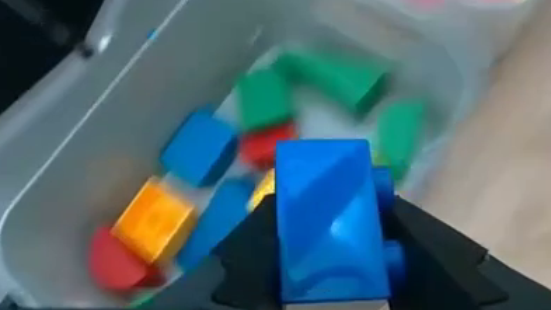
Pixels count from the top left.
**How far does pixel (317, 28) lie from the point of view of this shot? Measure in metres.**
~0.247m

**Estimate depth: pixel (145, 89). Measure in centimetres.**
~22.5cm

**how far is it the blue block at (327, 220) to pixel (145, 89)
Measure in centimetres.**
~16.6cm

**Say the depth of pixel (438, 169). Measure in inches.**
~9.9in

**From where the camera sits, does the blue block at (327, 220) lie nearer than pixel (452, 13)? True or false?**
true

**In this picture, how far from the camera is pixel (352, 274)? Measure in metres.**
~0.079m

